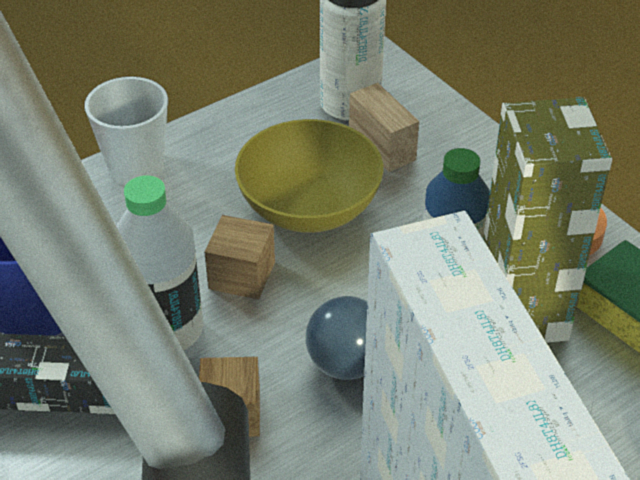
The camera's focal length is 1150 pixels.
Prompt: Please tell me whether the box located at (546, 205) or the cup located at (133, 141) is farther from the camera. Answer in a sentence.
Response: I'd go with the cup.

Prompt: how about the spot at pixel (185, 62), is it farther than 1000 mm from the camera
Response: yep

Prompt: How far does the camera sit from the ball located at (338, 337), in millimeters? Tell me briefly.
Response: Looks like 883 mm.

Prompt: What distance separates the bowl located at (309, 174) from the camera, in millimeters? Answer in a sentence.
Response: The camera is 1094 mm from the bowl located at (309, 174).

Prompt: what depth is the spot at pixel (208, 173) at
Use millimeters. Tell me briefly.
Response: Somewhere near 1104 mm.

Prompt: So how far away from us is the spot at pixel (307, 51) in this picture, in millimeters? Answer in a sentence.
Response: I'd say 2632 mm.

